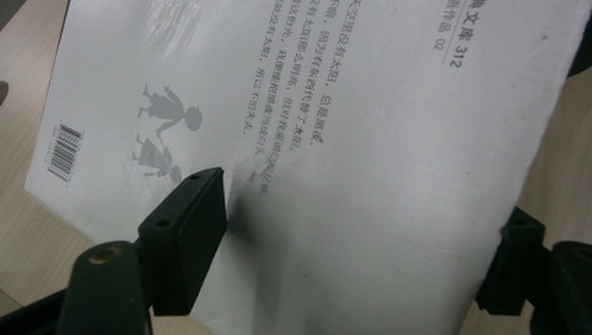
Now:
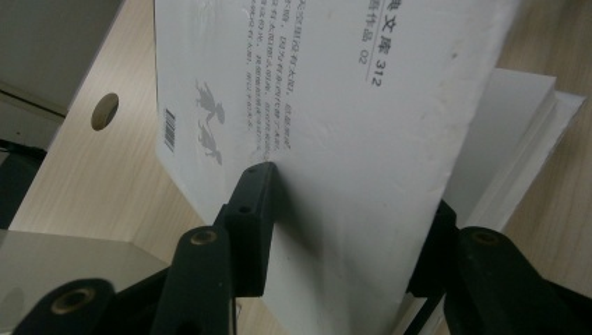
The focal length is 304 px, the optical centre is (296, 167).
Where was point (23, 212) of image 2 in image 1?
out of view
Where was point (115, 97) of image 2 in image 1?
[5, 86]
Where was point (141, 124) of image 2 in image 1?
[30, 121]
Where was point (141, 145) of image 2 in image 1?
[24, 146]
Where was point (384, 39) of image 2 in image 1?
moved
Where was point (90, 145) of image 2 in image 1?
out of view
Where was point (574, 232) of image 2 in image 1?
hidden
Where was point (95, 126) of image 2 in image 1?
out of view
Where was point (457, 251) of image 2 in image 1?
on the gripper
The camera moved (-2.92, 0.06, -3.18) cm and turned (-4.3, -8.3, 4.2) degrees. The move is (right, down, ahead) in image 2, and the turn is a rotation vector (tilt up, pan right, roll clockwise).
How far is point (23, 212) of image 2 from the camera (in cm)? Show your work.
Same point in image 1: out of view, so can't triangulate
Depth ≈ 36.9 cm
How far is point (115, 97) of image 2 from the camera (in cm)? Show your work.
Same point in image 1: (5, 86)
Lens distortion: small
Without the rotation = (5, 86) rotated by (4.3, 8.3, -4.2) degrees = (70, 90)
Parallax in x = 70 − 115 = -45 px
Pixels from centre = 70 − 296 = -226 px
Depth = (focal length × move right − pixels from centre × move ahead) ÷ parallax = (304 × (-2.92) − (-226) × (-3.18)) ÷ (-45) = (-887.68 − 718.68) ÷ (-45) = -1606.36 ÷ (-45) = 35.7 cm
